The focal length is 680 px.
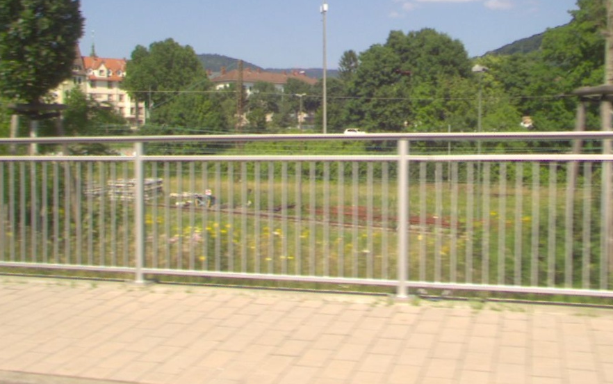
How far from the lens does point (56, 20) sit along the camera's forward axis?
28.2 feet

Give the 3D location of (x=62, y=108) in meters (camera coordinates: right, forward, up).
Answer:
(-3.21, 9.17, 1.08)

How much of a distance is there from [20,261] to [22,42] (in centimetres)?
271

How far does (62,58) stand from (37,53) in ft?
1.03

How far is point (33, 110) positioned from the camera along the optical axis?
9.09m

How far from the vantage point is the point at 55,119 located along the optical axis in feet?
32.5

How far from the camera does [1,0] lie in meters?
8.35

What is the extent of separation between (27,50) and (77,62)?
2.35 feet

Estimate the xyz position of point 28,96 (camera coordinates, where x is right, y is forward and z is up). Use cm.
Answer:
(-362, 907, 122)

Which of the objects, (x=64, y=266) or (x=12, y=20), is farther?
(x=12, y=20)

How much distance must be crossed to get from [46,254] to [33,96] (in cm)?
310

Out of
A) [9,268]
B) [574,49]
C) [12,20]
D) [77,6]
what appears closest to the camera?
[9,268]

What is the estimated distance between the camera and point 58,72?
8820 mm

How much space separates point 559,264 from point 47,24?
21.6 ft

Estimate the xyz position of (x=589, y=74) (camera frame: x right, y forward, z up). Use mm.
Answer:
(32578, 76153, 12968)

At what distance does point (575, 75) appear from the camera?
249ft

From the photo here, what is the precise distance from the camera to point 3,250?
6898mm

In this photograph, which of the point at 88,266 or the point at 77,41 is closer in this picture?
the point at 88,266

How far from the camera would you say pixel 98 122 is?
10170 millimetres

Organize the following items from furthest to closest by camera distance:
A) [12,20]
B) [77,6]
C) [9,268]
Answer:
[77,6]
[12,20]
[9,268]

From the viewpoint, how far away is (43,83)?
8.84 metres

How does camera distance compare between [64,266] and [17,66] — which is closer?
[64,266]

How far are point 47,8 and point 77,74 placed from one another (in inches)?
36.1
